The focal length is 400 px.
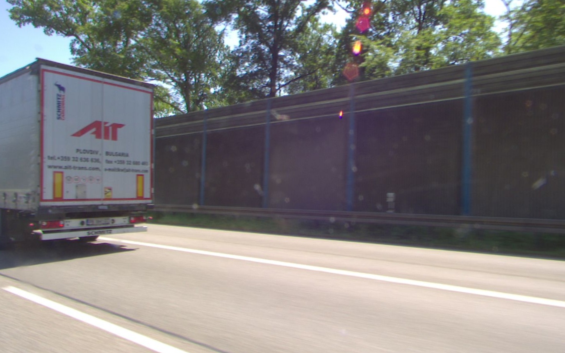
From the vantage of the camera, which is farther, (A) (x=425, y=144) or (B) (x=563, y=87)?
(A) (x=425, y=144)

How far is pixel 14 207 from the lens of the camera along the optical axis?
957 centimetres

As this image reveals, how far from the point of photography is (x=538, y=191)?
10007 mm

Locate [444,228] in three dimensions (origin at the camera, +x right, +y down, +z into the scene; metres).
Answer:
(4.62, 1.44, 11.08)

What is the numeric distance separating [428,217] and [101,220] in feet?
28.7

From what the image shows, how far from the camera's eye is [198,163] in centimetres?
1944

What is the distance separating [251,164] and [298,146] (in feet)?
8.57

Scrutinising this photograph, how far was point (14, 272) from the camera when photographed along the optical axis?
767 centimetres

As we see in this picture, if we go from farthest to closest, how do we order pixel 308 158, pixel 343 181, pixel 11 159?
pixel 308 158
pixel 343 181
pixel 11 159

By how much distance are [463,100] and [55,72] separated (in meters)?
10.3

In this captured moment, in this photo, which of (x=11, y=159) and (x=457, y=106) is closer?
(x=11, y=159)

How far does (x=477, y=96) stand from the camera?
36.7 ft

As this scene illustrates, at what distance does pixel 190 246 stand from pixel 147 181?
6.25ft

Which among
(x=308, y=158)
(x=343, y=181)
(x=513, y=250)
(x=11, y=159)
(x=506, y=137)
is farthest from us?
(x=308, y=158)

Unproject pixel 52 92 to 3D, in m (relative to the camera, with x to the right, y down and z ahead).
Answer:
(-4.58, -1.62, 8.56)

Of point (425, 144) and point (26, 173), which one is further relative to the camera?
point (425, 144)

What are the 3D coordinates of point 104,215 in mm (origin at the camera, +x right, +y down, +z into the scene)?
(-4589, 979, 10922)

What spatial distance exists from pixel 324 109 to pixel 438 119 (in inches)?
173

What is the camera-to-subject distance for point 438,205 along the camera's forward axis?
1173 cm

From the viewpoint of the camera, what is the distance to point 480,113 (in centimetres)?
1110

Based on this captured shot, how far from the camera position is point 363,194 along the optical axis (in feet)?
44.3

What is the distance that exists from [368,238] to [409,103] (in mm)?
4456

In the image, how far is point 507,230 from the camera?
924 cm
